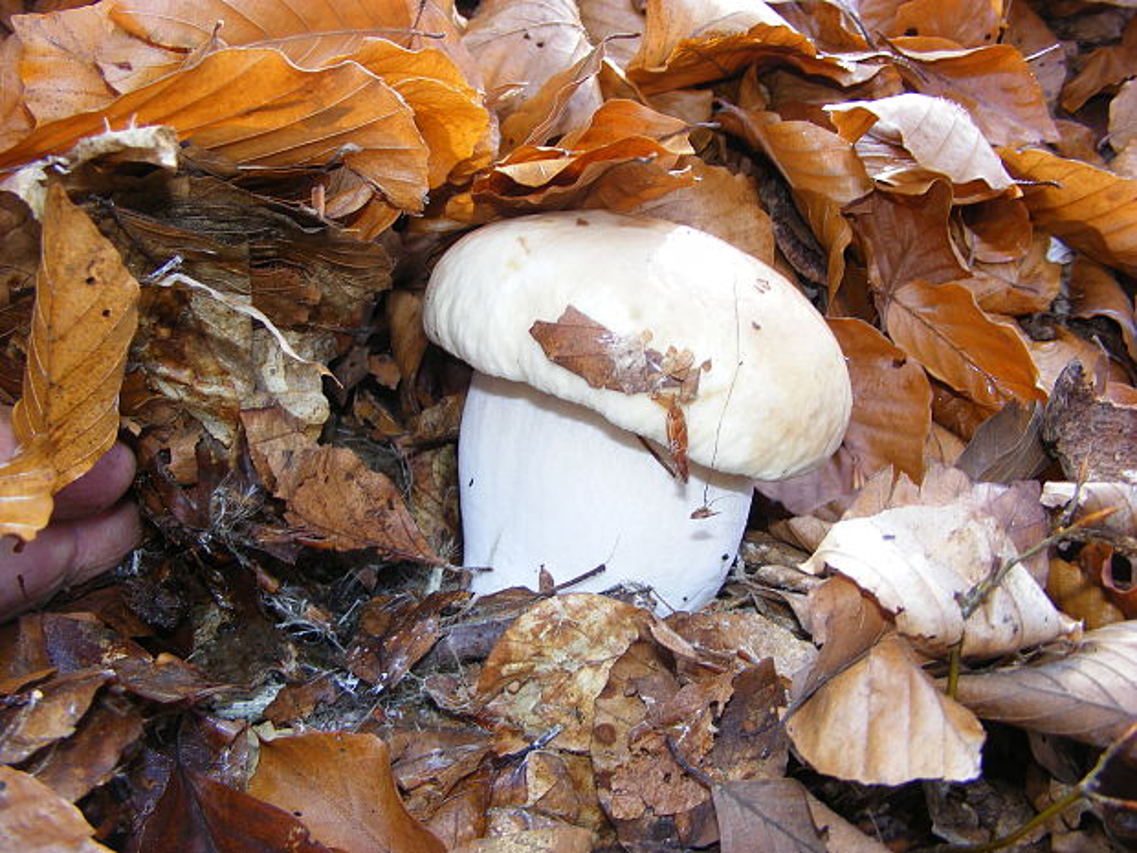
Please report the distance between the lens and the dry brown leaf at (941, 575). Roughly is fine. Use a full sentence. The camera sees the dry brown leaf at (941, 575) at a depth of 11 inches.
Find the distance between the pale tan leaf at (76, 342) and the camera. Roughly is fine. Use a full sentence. The z-distance from the camera to the pale tan leaf at (76, 342) is 10 inches.
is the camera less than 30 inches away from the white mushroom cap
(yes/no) Yes
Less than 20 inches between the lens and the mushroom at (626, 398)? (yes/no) Yes
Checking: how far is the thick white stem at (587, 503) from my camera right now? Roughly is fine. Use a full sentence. By my estimate, the thick white stem at (587, 503) is 12 inches from the camera.
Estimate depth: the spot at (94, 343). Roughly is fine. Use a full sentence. In camera coordinates, the spot at (94, 343) has a depth of 10 inches.
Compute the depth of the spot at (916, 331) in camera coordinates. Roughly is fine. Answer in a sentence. The distance from the camera to the spot at (916, 331) comes out to 15 inches.
